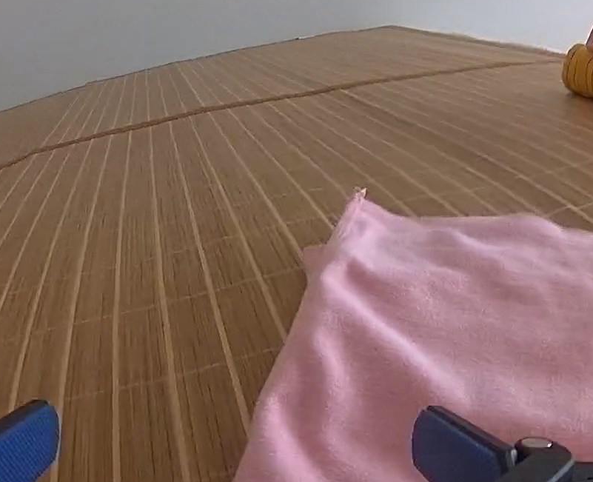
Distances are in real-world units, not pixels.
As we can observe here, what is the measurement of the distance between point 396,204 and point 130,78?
1185mm

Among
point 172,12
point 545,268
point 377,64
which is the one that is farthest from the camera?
point 172,12

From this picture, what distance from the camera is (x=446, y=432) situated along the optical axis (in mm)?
122

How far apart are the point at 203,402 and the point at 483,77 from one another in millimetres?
724

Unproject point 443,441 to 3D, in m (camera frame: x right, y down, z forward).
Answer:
(0.036, 0.046, 0.122)

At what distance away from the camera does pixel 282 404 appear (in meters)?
0.203

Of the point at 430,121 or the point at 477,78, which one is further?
the point at 477,78

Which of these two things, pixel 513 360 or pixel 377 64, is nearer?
pixel 513 360

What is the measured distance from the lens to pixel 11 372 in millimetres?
269

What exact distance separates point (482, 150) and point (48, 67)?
4.793 feet

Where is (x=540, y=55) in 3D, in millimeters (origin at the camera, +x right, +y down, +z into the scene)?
(477, -361, 963)

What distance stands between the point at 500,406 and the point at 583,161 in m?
0.334

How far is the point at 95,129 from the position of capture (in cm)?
81.6

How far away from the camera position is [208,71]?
1.238 metres

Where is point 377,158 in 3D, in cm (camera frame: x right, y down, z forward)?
(7.4, -7.5, 49.8)

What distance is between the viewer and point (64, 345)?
28.6 cm

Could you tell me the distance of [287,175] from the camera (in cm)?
48.0

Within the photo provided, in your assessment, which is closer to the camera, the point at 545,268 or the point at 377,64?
the point at 545,268

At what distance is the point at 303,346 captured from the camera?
23.1 centimetres

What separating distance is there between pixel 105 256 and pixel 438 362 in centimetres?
26.1

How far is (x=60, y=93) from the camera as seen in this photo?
4.676 feet

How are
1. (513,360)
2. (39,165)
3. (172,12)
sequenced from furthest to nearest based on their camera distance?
(172,12), (39,165), (513,360)

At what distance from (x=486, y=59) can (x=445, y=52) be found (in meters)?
0.142
